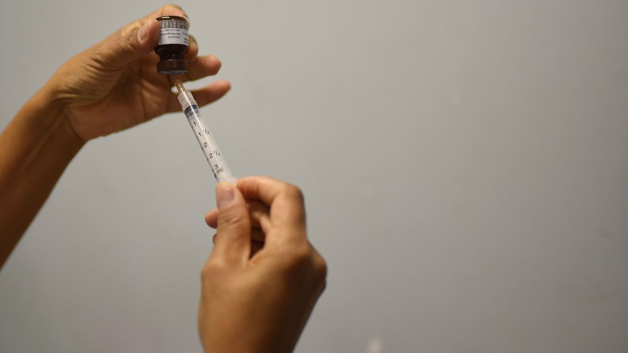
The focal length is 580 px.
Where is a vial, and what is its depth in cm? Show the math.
Position in the image: (172, 44)
Edge pixels: (171, 74), (173, 16)
Span in pixels = sqrt((173 - 171)^2 + (74 - 16)^2) = 58 px
Physical span ≈ 3.8 cm
Distance from the camera = focal length * physical span / span in pixels = 580 * 3.8 / 58 = 38.0 cm
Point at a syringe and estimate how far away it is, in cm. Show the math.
Position in the image: (204, 136)
Edge pixels: (176, 81), (234, 184)
Span in pixels = sqrt((234 - 176)^2 + (184 - 81)^2) = 118 px
Physical span ≈ 7.5 cm
Distance from the camera = focal length * physical span / span in pixels = 580 * 7.5 / 118 = 36.9 cm
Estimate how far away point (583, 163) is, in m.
0.471
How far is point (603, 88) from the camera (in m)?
0.462
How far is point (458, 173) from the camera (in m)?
0.500
